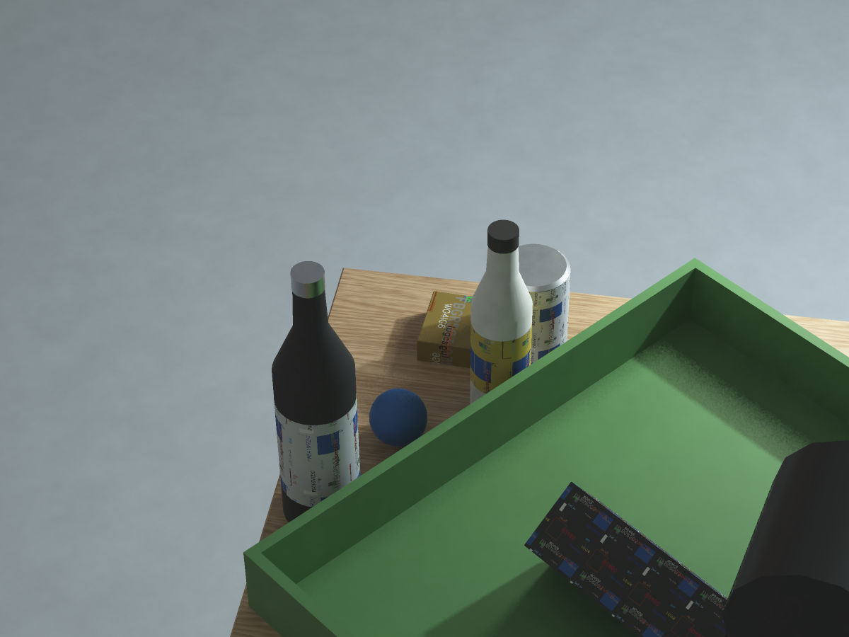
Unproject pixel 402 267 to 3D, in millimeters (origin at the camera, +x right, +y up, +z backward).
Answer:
(-35, 80, -3203)

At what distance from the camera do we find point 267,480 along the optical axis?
9.417ft

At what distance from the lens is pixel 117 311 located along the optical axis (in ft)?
10.282

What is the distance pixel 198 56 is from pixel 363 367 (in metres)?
1.615

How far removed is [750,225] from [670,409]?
1.244m

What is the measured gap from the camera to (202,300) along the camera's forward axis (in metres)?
3.150

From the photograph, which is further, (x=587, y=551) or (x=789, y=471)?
(x=587, y=551)

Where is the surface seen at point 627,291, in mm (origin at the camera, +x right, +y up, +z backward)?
(313, 41, -3156)

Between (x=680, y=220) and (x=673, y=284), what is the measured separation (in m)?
1.180

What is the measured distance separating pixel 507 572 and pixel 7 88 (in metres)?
1.934

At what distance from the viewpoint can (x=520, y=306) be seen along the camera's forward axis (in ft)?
6.490

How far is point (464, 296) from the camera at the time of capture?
2.172 metres

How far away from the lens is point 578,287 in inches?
124.61

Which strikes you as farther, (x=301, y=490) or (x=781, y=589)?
(x=301, y=490)

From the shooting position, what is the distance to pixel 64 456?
2.908 metres

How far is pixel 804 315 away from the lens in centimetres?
311.3

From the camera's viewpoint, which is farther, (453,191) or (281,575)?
(453,191)
